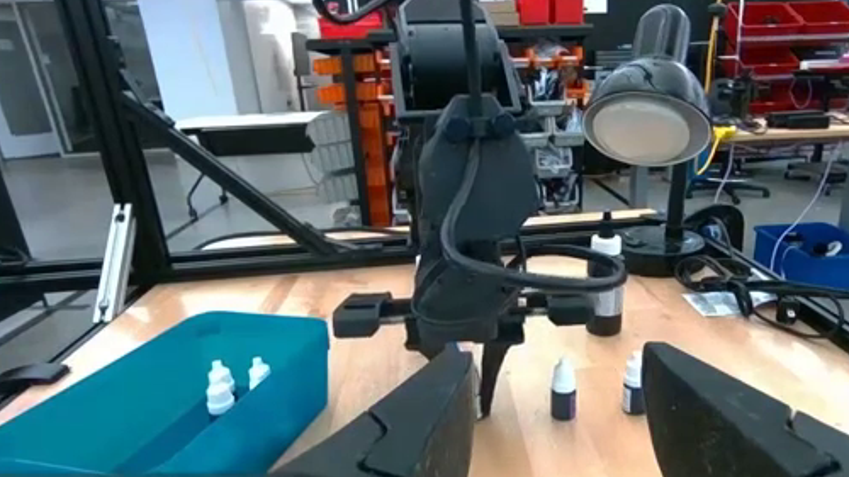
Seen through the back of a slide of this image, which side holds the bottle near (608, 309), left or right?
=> left
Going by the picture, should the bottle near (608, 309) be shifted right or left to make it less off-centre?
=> left
